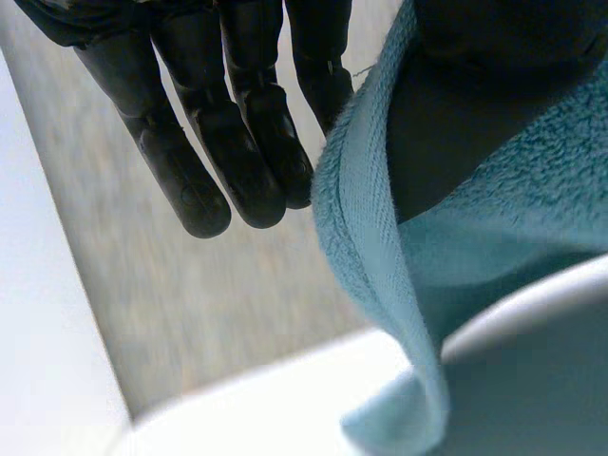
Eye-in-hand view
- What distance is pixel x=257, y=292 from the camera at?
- I'd estimate 0.547 m.
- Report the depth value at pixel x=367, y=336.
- The depth is 0.557 m.
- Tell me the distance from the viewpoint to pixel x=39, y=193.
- About 0.499 m from the camera.
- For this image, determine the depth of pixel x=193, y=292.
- About 0.539 m.
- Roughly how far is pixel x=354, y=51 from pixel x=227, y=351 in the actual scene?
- About 0.492 m, straight-line.
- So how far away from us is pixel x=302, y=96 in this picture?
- Somewhere near 0.562 m.
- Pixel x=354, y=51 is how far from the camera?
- The depth is 0.573 m.
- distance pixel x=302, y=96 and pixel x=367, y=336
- Straight line: 0.375 m.
